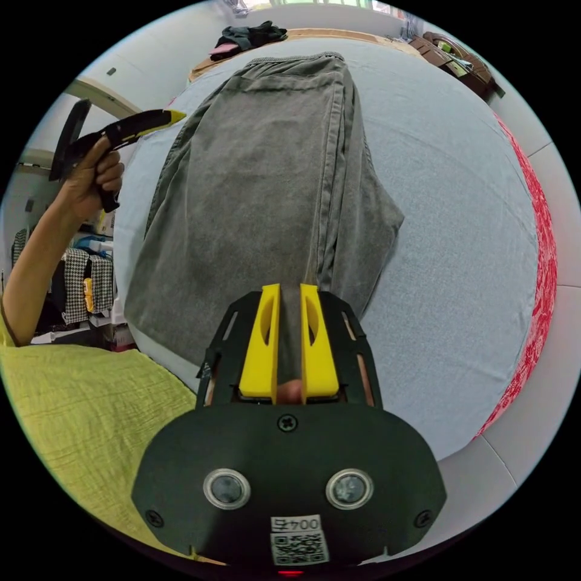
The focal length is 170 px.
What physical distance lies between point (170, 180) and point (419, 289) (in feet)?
1.11

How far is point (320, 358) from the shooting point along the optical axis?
71 millimetres

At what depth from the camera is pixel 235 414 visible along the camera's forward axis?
0.153ft

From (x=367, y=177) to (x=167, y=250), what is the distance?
24.8cm

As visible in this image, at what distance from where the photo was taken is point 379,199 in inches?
5.28

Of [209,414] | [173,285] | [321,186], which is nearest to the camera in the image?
[209,414]

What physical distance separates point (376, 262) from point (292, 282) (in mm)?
82

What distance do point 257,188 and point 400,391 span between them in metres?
0.28

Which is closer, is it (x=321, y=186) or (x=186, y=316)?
(x=321, y=186)

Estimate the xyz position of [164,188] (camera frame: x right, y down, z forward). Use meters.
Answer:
(-0.179, -0.151, 0.169)

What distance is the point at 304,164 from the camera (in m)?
0.14

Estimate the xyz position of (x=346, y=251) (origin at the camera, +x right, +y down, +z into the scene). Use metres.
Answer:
(0.050, -0.040, 0.145)

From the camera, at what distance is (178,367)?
0.20 meters

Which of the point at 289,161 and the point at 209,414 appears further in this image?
the point at 289,161

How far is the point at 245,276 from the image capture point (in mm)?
166

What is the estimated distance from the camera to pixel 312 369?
2.65 inches

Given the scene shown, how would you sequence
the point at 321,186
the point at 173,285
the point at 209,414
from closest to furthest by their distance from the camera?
the point at 209,414
the point at 321,186
the point at 173,285

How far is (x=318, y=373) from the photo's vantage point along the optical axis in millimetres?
66

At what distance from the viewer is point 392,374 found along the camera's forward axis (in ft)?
0.51

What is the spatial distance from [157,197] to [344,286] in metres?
0.27

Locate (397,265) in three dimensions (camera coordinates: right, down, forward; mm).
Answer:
(105, -30, 147)

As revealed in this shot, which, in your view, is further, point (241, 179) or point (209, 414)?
point (241, 179)

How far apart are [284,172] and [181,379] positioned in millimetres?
303
